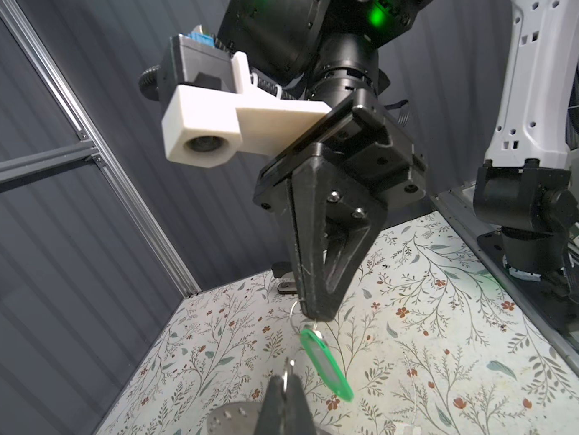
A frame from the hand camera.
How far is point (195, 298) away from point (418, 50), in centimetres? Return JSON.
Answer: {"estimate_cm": 76.7}
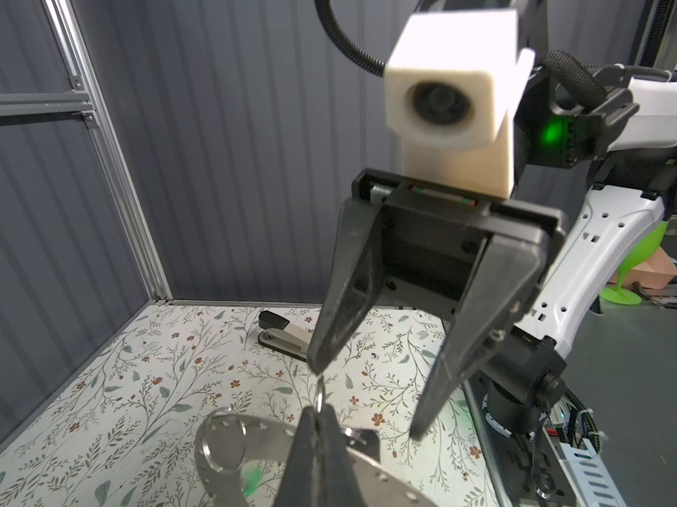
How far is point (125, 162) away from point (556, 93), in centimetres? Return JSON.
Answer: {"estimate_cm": 78.9}
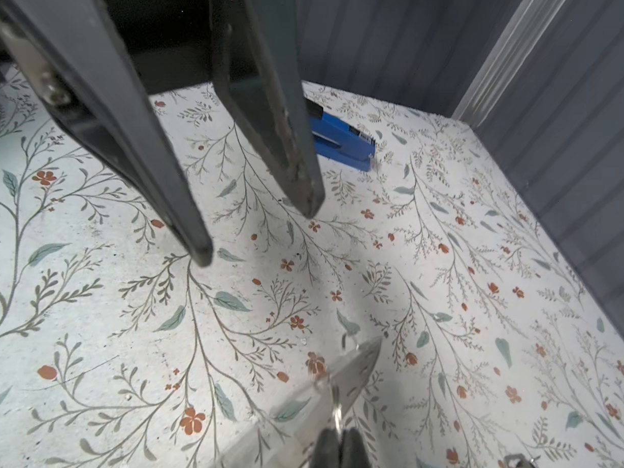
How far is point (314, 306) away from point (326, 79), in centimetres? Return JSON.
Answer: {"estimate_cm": 47.2}
